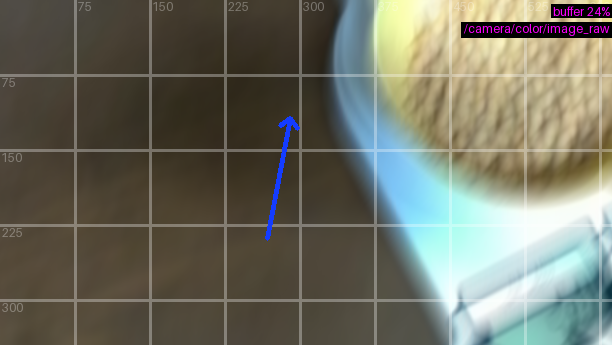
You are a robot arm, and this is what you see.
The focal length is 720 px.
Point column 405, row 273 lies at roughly 0.326 m from the camera.
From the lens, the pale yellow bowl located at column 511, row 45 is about 0.299 m away.
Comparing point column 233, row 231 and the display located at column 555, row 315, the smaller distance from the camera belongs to the display located at column 555, row 315.
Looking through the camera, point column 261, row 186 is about 0.346 m away.
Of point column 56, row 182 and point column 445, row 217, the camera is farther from point column 56, row 182.
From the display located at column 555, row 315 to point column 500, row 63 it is 0.110 m.
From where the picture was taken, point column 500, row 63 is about 0.296 m away.
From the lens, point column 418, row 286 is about 0.323 m away.
